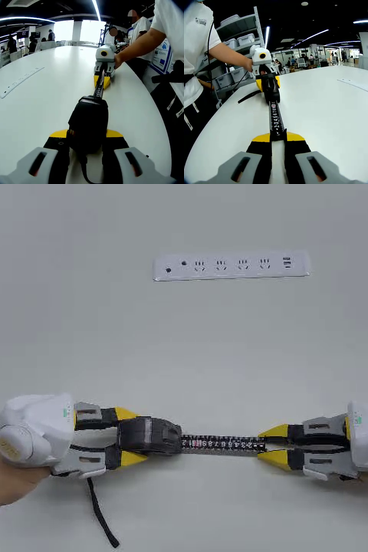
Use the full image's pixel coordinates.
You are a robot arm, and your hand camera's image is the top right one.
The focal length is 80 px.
Q: How far does the blade @ (274, 119) lie from the point of view of this shot in centimeters? Tell me briefly.
A: Its depth is about 14.6 centimeters.
Q: For this image, is the camera closer to the case @ (270, 88) or not, when compared with the spot at (289, 76)?
A: yes
Q: Which one is more distant from the lens: the spot at (329, 71) or the spot at (301, 94)? Tell me briefly.
A: The spot at (329, 71).
Q: Depth to the spot at (228, 60), please. Use centimeters. Tell me briefly.
A: It's roughly 33.7 centimeters from the lens.
Q: Is it the spot at (224, 111) or the spot at (249, 81) that's closer to the camera? Tell me briefly.
A: The spot at (224, 111), I think.
Q: Give an estimate of the distance between the case @ (270, 88) and the blade @ (274, 119). Use centimeters. Tell me briefly.
A: Roughly 9.6 centimeters.
Q: Find the depth of the spot at (306, 114). Use centimeters. Tell me briefly.
A: Close to 15.7 centimeters.
